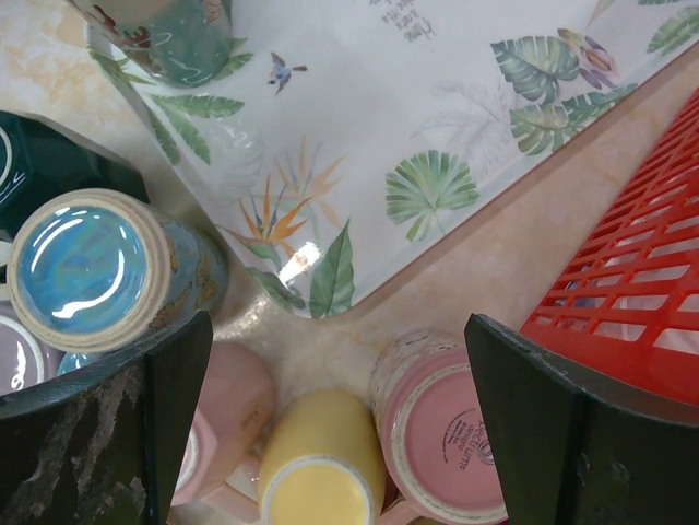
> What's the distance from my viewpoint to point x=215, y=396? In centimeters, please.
22.5 cm.
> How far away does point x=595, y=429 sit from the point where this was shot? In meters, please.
0.075 m.
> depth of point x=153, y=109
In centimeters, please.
33.0 cm.
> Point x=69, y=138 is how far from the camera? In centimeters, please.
25.2 cm.
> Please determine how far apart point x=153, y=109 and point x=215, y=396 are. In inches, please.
9.1 in.
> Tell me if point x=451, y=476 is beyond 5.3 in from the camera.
Yes.
